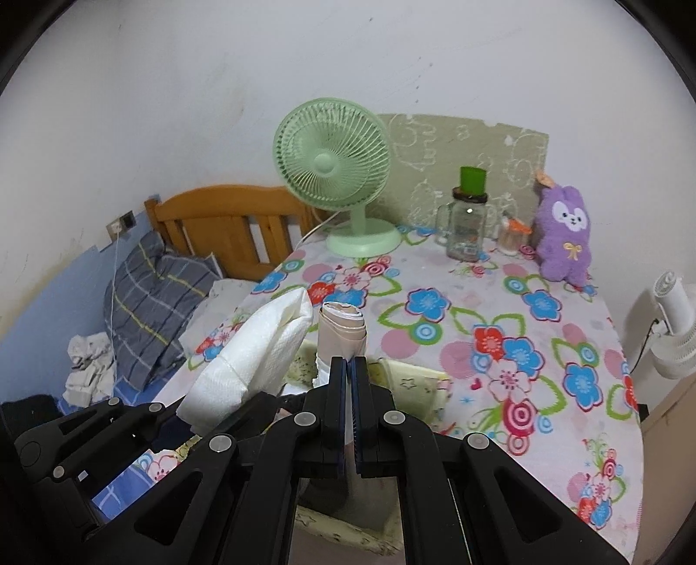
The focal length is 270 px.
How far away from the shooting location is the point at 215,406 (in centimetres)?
10.0

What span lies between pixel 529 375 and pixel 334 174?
0.425 meters

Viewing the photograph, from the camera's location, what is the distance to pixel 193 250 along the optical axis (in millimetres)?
1050

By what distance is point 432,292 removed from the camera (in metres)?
0.444

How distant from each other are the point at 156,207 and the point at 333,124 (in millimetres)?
1075

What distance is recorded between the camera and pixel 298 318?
131 mm

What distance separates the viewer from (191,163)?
0.782 metres

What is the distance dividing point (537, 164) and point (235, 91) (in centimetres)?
81.9

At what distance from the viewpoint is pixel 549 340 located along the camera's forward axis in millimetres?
322

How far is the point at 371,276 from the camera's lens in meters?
0.497

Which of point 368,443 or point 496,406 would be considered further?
point 496,406

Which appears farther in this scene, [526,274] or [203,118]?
[203,118]

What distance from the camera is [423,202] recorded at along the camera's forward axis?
60.9cm

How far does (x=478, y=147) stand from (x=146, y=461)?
31.93 inches

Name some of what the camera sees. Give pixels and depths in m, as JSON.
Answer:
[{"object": "beige rolled cloth", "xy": [342, 330], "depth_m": 0.121}, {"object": "floral worktop", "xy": [500, 313], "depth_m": 0.383}]

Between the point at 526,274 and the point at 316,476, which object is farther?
the point at 526,274

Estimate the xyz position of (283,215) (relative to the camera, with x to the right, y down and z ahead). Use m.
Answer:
(-0.190, -0.251, 0.777)

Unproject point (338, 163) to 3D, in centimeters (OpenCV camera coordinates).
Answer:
(-1.1, -21.9, 39.7)
